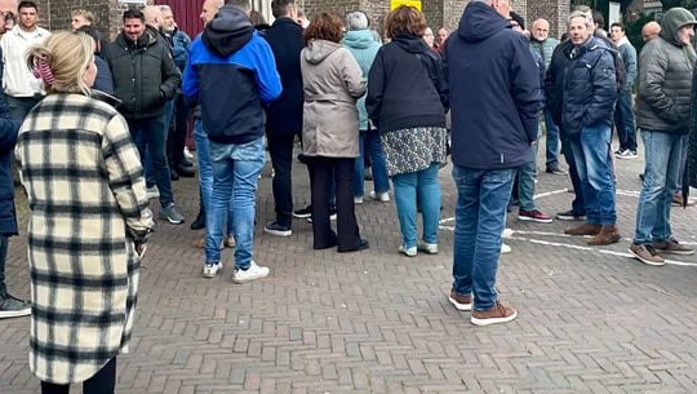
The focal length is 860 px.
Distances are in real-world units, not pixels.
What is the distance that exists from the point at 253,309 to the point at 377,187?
4.23 m

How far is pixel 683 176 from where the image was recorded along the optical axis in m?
7.73

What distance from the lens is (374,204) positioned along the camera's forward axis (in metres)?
9.76

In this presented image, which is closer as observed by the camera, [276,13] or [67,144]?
[67,144]

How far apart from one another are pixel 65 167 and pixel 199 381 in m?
1.62

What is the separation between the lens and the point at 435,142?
705 cm

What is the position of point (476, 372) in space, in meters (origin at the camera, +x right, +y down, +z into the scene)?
(0.71, 0.97, 4.74)

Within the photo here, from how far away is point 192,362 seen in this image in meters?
4.95

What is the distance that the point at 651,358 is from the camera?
495 centimetres

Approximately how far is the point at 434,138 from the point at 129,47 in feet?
11.1

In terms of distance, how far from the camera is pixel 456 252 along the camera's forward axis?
5.78 metres

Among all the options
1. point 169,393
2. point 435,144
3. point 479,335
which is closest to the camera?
point 169,393

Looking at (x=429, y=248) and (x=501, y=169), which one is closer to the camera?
(x=501, y=169)

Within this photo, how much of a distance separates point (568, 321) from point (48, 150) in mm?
3551

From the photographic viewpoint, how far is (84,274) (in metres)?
3.57

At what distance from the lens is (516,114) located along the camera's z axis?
18.0ft

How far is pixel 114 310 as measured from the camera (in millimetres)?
3623

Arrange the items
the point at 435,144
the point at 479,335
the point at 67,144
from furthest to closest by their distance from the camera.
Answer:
the point at 435,144, the point at 479,335, the point at 67,144

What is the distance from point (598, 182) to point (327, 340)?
3579mm

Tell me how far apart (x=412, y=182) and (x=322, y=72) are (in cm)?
124

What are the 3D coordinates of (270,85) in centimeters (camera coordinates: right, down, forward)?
(-58, -83, 645)

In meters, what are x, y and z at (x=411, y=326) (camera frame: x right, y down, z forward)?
(0.40, 0.83, 5.56)
